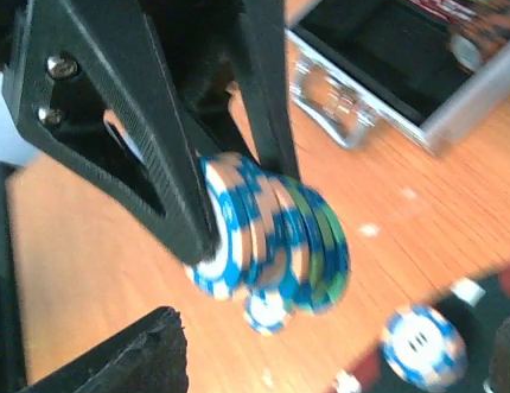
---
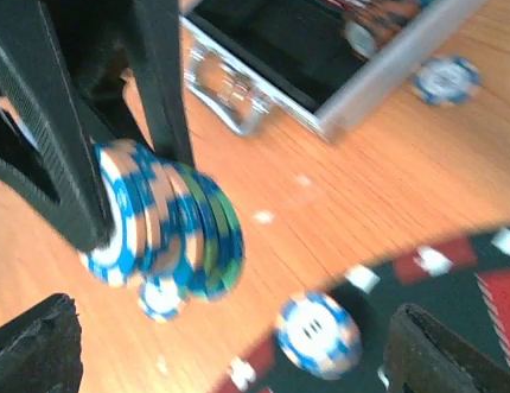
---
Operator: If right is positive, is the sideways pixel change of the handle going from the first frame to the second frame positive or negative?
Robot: negative
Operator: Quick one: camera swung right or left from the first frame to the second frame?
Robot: right
